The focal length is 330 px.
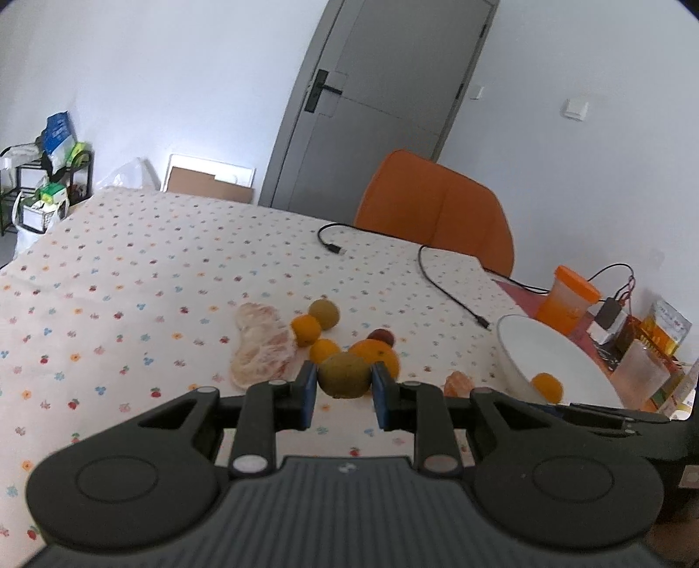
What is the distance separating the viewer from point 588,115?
770 mm

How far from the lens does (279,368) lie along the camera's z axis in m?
0.201

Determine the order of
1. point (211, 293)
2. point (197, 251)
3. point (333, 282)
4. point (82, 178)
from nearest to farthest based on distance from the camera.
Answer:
1. point (211, 293)
2. point (197, 251)
3. point (333, 282)
4. point (82, 178)

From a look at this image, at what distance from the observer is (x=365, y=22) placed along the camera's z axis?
3.857 ft

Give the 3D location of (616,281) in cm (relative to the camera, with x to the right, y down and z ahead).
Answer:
(77.5, -3.1, 69.8)

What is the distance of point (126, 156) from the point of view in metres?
1.263

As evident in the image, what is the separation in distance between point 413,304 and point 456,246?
497mm

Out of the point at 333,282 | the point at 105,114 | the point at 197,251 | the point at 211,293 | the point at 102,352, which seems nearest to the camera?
the point at 102,352

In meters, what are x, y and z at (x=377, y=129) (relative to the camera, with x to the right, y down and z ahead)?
(0.154, -0.832, 1.514)

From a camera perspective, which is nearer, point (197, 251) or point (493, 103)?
point (197, 251)

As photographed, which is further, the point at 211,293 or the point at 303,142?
the point at 303,142

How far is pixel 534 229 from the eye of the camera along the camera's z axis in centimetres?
102.8

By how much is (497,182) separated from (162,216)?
128.4 centimetres

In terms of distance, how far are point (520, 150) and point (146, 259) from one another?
1.342 metres

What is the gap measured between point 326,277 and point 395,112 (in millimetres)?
1473

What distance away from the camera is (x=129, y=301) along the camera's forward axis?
216 millimetres

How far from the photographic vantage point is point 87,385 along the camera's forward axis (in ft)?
0.472

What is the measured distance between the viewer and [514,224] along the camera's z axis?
1123 mm

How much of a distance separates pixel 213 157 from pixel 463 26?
1.523 meters

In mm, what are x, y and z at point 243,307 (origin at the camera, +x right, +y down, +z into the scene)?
(-83, 12, 251)

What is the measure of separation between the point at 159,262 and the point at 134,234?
66mm

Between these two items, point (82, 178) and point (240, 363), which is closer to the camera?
point (240, 363)

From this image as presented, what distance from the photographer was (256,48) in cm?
116.5
